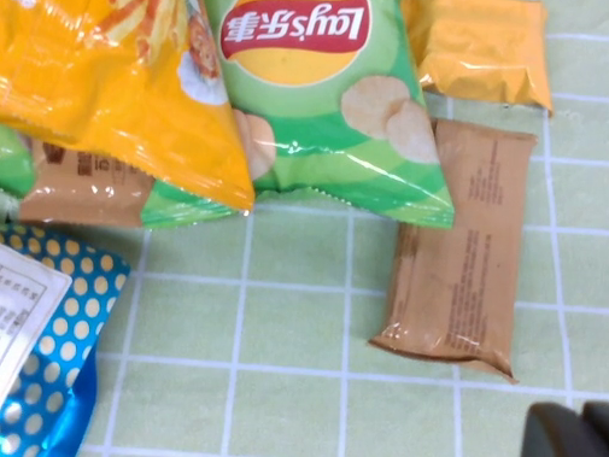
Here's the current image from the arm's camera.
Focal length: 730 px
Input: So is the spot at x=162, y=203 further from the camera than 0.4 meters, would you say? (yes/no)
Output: no
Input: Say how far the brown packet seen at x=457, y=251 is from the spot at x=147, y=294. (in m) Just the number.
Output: 0.141
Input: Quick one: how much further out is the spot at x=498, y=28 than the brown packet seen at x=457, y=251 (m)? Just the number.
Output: 0.054
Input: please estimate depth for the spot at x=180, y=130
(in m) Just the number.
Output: 0.285
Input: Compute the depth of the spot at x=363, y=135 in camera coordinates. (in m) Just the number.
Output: 0.321
